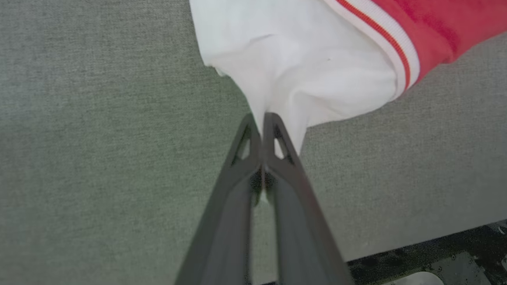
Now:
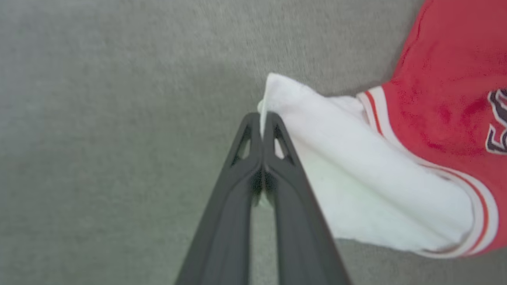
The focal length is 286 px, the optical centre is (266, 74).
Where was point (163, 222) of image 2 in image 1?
out of view
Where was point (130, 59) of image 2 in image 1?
out of view
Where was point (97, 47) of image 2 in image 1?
out of view
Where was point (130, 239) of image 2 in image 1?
out of view
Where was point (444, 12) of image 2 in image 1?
out of view
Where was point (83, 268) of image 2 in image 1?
[39, 20]
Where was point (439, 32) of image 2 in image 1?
out of view
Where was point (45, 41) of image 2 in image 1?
out of view
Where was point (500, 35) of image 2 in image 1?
out of view
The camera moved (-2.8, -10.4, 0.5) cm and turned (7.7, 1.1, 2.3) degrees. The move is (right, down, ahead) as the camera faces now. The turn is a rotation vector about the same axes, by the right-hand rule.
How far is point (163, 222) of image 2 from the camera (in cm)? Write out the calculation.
Match in image 1: out of view, so can't triangulate
Depth by eye ~ 15.1 cm
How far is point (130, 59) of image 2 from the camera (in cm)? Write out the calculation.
Match in image 1: out of view, so can't triangulate
Depth by eye ~ 16.9 cm
